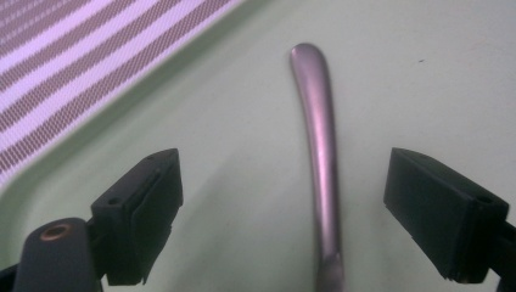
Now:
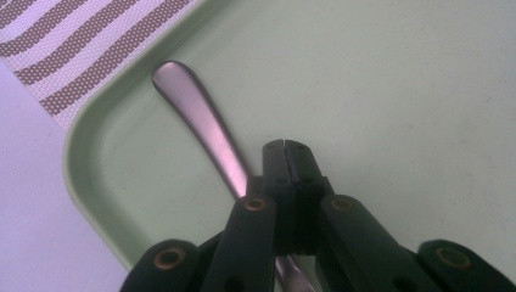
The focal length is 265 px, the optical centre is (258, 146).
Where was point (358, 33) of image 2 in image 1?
[291, 108]
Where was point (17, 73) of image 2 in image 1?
out of view
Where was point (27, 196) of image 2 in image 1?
out of view
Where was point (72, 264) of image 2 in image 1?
out of view
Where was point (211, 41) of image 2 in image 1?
[151, 112]
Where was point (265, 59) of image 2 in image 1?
[201, 131]
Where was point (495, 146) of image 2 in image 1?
hidden
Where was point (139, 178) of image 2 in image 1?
hidden
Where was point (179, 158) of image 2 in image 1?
hidden
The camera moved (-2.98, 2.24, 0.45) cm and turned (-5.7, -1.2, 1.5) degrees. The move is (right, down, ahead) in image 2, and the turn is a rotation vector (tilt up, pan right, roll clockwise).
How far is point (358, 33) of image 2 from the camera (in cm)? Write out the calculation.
Match in image 1: (291, 108)
Lens distortion: small
With the camera's turn undone = (291, 108) rotated by (5.7, 1.2, -1.5) degrees = (296, 80)
Shift in x = 296 - 358 = -62 px
Pixels from centre = 296 - 258 = 38 px
Depth = (focal length * move right - pixels from centre * move ahead) / shift = (265 * (-2.98) - 38 * 0.45) / (-62) = (-789.7 - 17.1) / (-62) = -806.8 / (-62) = 13.0 cm
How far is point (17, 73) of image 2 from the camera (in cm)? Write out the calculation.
Match in image 1: out of view, so can't triangulate
Depth: about 13.7 cm
